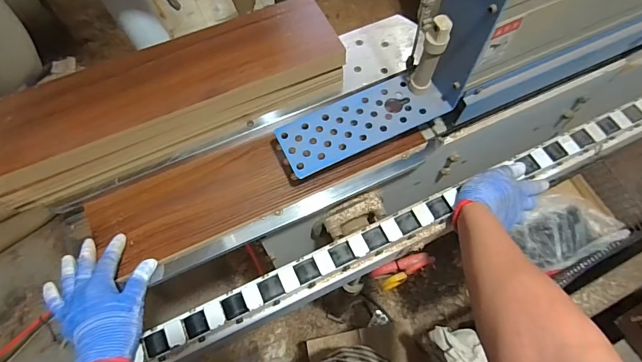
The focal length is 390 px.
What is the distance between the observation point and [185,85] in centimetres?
48.5

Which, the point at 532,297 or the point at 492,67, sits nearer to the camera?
the point at 532,297

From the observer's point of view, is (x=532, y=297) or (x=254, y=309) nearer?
(x=532, y=297)

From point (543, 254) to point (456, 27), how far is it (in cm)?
42.9

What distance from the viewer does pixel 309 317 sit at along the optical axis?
1327 mm

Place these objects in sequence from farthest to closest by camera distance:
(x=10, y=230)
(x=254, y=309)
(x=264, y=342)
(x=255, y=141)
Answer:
(x=10, y=230) → (x=264, y=342) → (x=255, y=141) → (x=254, y=309)

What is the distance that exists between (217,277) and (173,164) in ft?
3.321

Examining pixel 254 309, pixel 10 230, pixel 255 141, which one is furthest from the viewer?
pixel 10 230

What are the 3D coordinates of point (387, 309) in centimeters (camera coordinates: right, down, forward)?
(23.6, 45.6, 136.8)

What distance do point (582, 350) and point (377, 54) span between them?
1.548ft

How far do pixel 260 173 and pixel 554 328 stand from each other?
0.378m

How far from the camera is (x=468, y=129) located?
594mm

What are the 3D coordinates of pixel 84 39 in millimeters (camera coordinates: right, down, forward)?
(-1178, -702, 1920)

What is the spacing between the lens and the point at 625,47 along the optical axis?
0.598 metres

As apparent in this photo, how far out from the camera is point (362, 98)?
0.524m

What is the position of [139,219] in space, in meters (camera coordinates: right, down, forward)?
(-0.241, 0.051, 0.514)

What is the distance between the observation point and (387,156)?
0.554 meters

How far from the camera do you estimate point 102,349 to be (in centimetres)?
40.0

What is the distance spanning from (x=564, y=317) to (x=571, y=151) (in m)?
0.346

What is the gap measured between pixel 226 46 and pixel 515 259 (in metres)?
0.424

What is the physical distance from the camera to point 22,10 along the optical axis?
67.63 inches

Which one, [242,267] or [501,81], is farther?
[242,267]

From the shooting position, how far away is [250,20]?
1.761ft
